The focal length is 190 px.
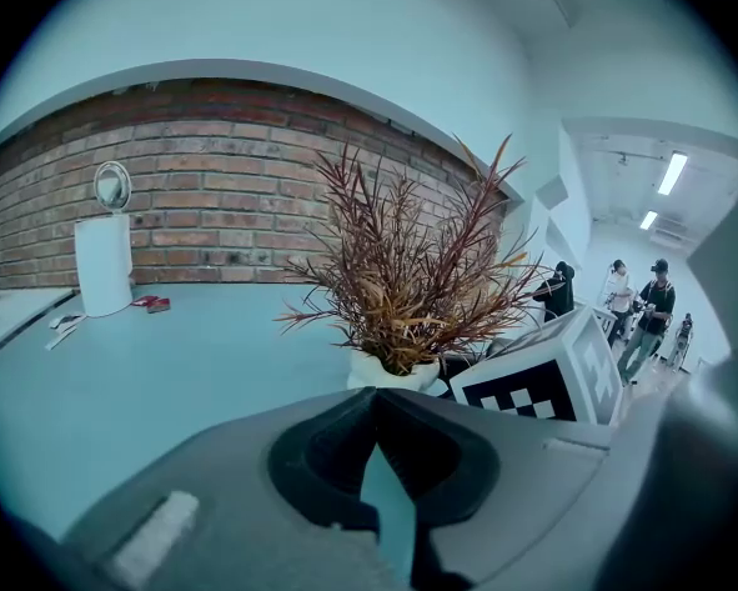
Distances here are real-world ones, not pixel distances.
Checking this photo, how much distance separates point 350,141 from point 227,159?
400 mm

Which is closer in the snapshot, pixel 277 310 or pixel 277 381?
pixel 277 381

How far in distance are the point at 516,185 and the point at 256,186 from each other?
1289 millimetres

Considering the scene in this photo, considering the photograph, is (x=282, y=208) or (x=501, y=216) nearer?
(x=282, y=208)

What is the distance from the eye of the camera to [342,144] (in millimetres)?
544

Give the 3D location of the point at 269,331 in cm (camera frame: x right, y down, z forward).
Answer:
(-18.9, 6.8, 32.9)

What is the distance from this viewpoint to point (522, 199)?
3.015 feet

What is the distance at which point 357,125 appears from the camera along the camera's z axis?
53.7 centimetres

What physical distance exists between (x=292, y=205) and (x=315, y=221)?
3.56 inches

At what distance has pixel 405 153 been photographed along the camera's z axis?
64.6 centimetres

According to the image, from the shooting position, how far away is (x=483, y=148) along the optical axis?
0.650 metres

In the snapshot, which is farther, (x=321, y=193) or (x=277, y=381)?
(x=321, y=193)

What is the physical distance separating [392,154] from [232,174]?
0.562m

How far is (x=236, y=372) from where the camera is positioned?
0.218 meters

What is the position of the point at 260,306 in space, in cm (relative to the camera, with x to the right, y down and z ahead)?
(-26.2, 2.6, 42.0)

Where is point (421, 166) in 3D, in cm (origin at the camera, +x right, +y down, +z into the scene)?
(22.0, -54.8, 69.6)

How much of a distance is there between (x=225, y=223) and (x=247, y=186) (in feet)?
0.423

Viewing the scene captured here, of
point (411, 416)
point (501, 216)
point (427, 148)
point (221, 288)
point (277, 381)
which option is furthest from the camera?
point (501, 216)

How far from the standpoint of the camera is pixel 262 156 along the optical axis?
0.458 meters

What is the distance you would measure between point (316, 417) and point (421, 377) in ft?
0.454

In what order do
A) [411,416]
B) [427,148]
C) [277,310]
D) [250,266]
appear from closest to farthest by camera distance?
[411,416] → [277,310] → [250,266] → [427,148]

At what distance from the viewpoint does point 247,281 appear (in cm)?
56.0

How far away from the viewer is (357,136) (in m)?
0.553
